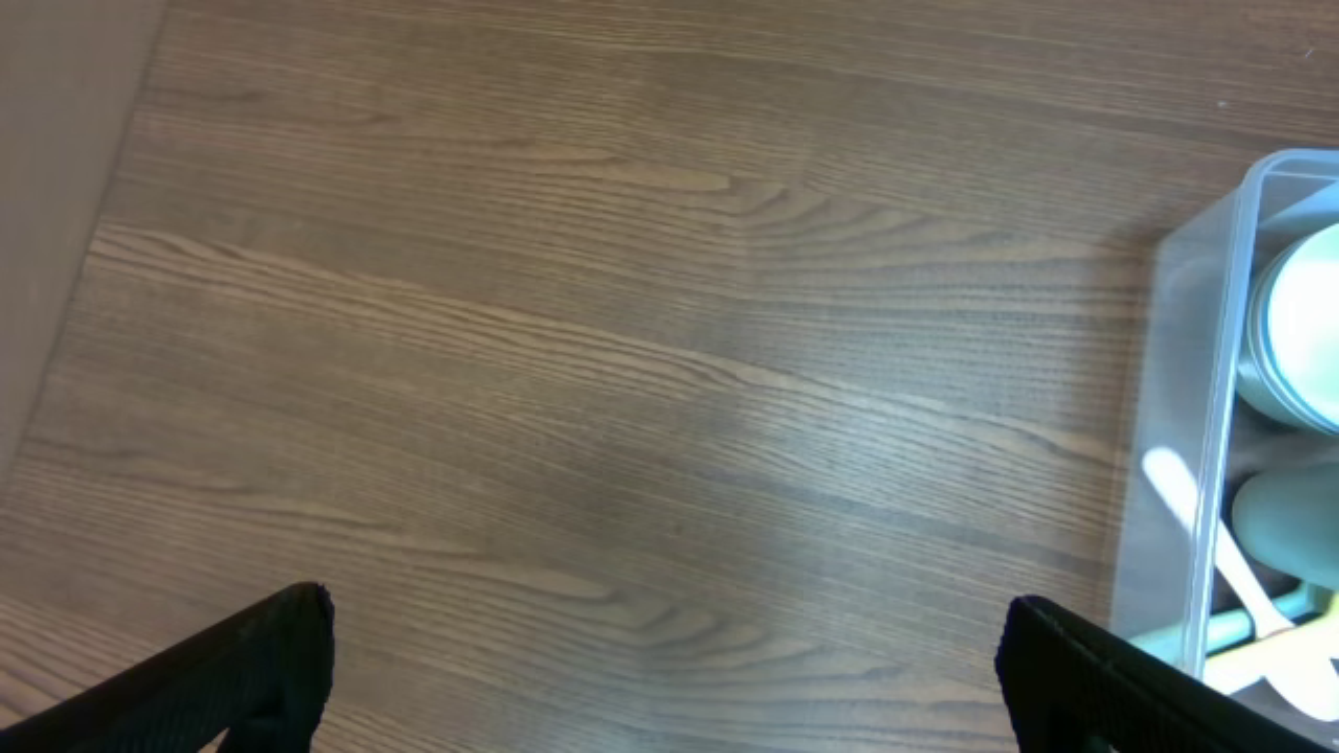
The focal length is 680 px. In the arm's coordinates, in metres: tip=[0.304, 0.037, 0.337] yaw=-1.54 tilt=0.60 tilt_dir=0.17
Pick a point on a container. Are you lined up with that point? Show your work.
Container: at (1193, 417)
Going straight down, the gripper lands at: (719, 507)
Gap right in the image ≈ 0.248 m
Gap up in the image ≈ 0.051 m
Image right, in the arm's axes = (cos(yaw), sin(yaw)) = (cos(-1.54), sin(-1.54)) = (0.031, -1.000)
Image up, in the arm's axes = (-sin(yaw), cos(yaw)) = (1.000, 0.031)
Move = gap right × image right + gap up × image up = 0.248 × (0.031, -1.000) + 0.051 × (1.000, 0.031) = (0.059, -0.246) m
New position = tip + move = (0.304, 0.037) + (0.059, -0.246) = (0.363, -0.209) m
Distance to move = √(0.059² + (-0.246)²) = 0.253 m
Lined up (within 0.02 m)? 0.253 ≥ 0.02, so no
